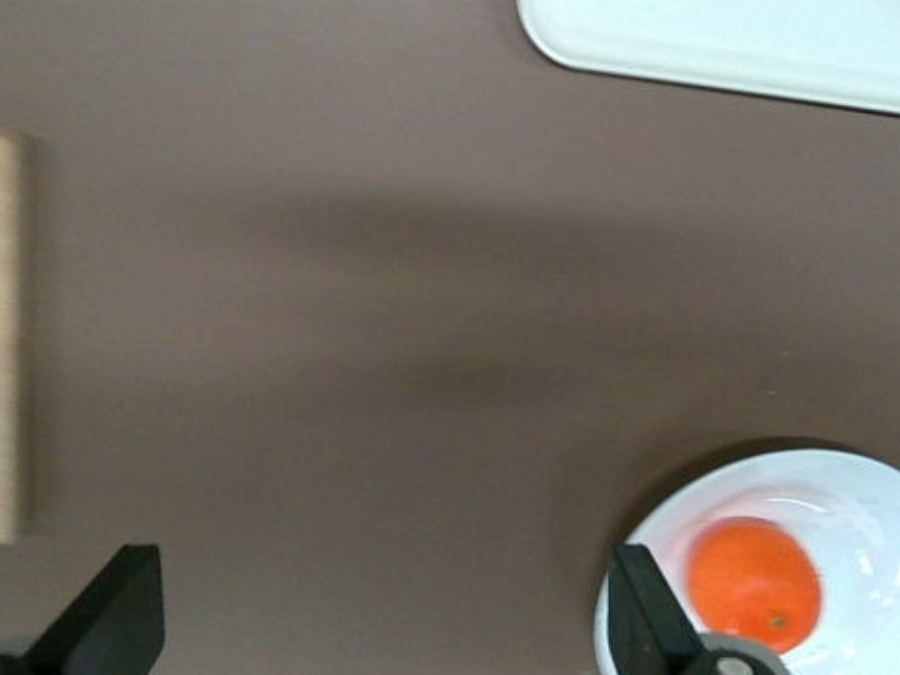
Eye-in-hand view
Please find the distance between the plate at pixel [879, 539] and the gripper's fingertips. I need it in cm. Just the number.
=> 42.0
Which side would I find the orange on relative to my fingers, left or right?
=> right
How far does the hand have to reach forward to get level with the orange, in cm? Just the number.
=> 26.0
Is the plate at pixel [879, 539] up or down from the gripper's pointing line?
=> down
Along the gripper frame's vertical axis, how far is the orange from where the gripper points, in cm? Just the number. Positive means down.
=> 13.6
